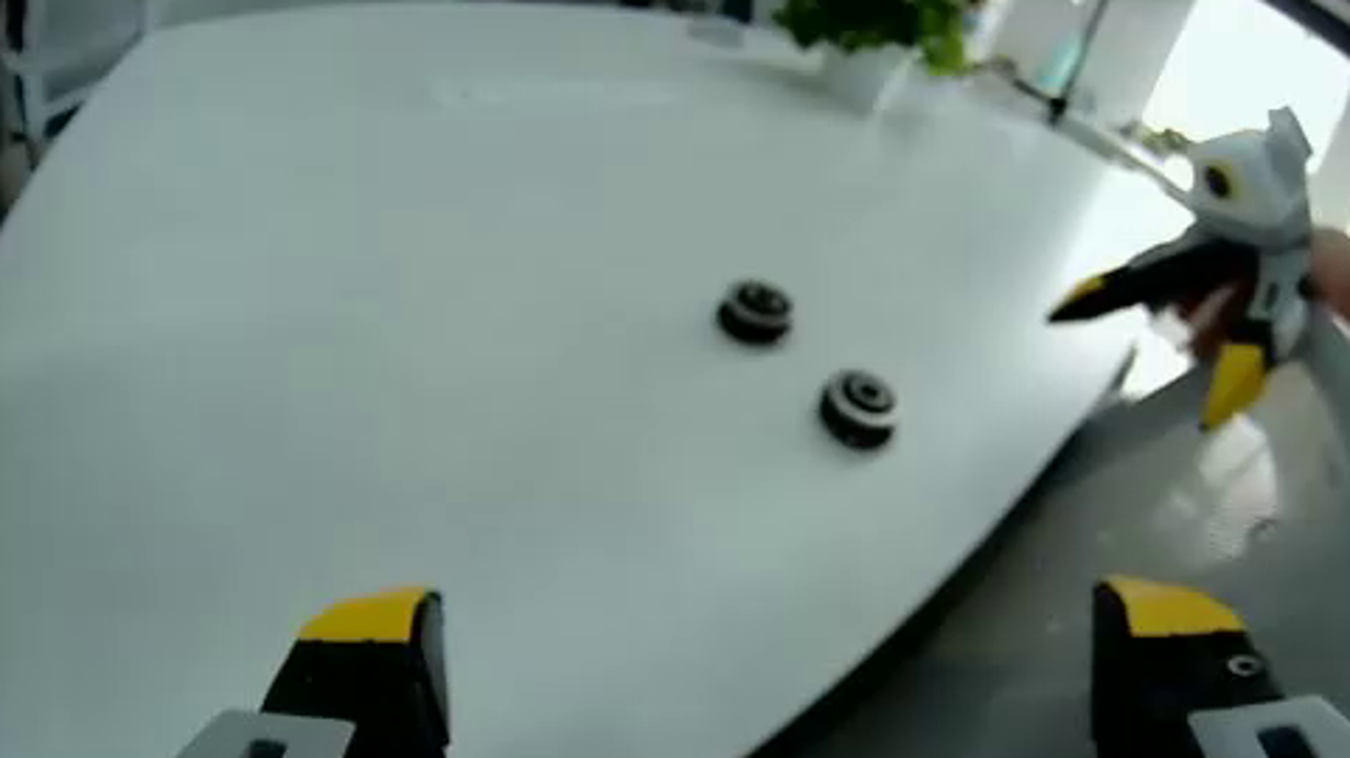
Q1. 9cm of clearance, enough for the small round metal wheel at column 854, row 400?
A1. yes

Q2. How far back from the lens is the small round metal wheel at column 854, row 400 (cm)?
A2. Roughly 29.8cm from the viewpoint.

